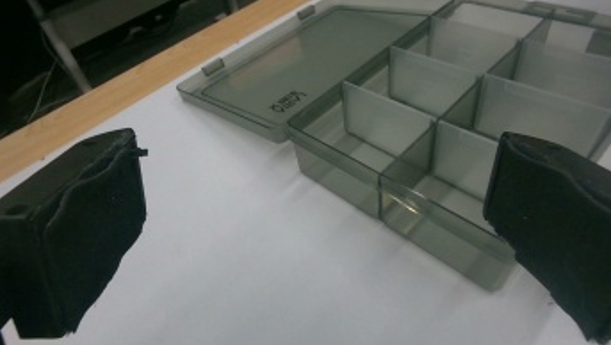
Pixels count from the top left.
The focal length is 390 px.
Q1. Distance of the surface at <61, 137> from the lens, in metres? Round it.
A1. The depth is 0.34 m.

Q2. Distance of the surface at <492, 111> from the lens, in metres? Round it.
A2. The depth is 0.23 m.

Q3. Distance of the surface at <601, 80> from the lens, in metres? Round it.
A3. The depth is 0.22 m.

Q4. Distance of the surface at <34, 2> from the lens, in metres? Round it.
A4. The depth is 1.20 m.

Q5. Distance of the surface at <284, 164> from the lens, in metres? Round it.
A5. The depth is 0.25 m.

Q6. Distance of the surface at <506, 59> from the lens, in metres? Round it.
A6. The depth is 0.24 m.

